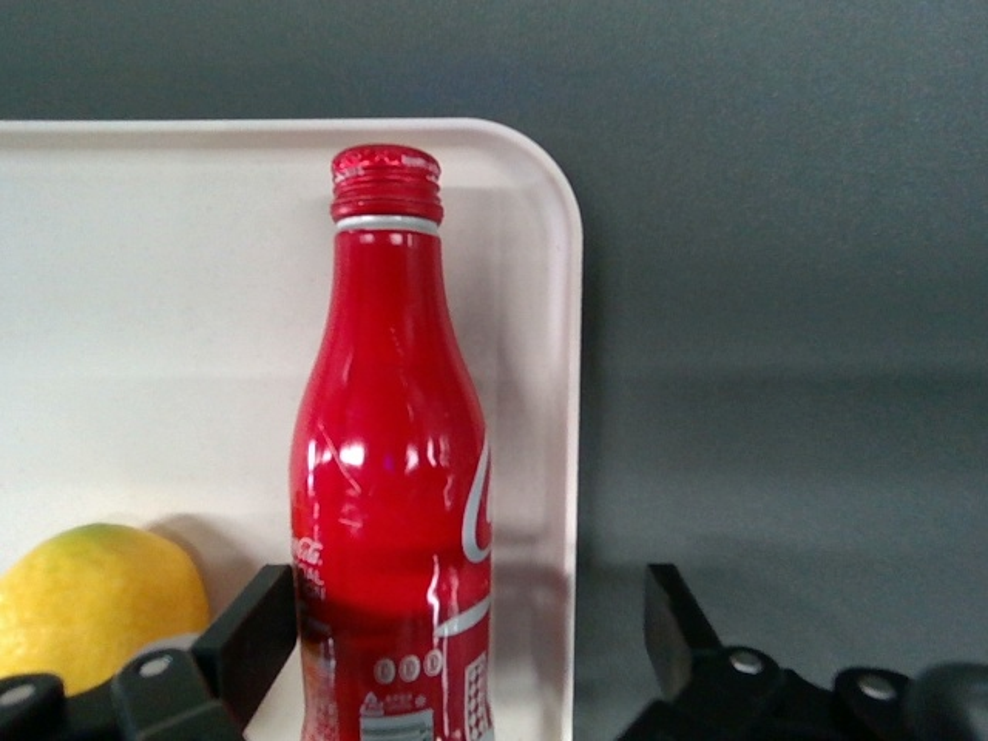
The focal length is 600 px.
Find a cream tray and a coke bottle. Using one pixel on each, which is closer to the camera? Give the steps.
Cream tray: at (153, 277), depth ≈ 18.8 cm
Coke bottle: at (394, 463), depth ≈ 12.9 cm
Compare the depths: 12.9 < 18.8
Closer: coke bottle
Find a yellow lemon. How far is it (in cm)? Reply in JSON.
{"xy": [93, 602], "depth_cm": 14.4}
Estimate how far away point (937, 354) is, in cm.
18.1
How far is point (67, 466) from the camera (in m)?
0.190
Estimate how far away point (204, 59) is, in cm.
18.6
